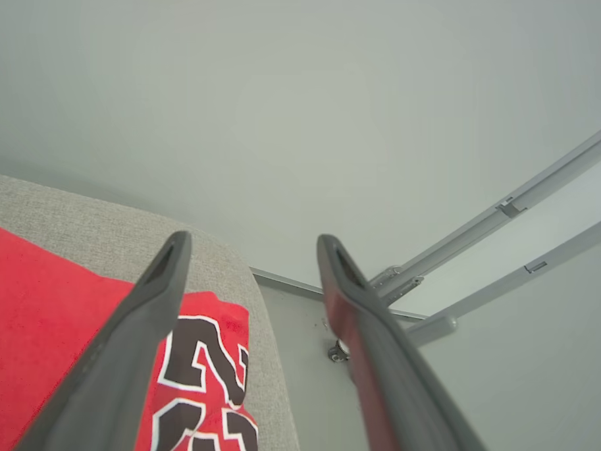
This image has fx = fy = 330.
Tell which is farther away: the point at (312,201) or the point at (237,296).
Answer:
point at (312,201)
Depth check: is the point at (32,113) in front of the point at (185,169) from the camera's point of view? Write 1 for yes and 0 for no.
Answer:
1
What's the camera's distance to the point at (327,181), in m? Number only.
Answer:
0.625
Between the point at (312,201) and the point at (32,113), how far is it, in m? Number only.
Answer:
0.486
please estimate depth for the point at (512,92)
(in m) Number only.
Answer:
0.547
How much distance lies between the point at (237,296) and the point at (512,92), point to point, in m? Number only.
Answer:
0.547
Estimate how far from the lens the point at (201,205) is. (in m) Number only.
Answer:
0.596
